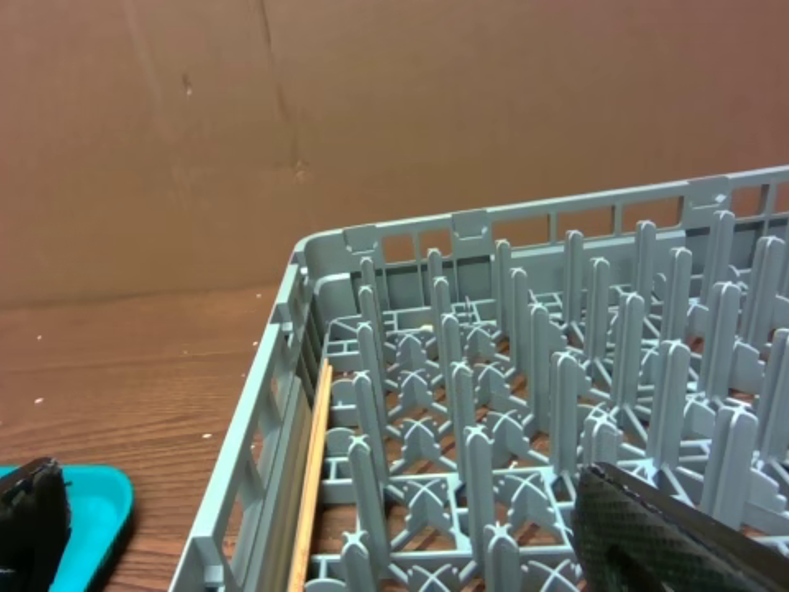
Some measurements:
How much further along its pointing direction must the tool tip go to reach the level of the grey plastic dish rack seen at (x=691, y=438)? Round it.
0.18 m
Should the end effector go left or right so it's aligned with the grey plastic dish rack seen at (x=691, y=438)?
right
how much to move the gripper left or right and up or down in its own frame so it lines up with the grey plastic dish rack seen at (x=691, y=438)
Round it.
right 0.22 m, then down 0.14 m
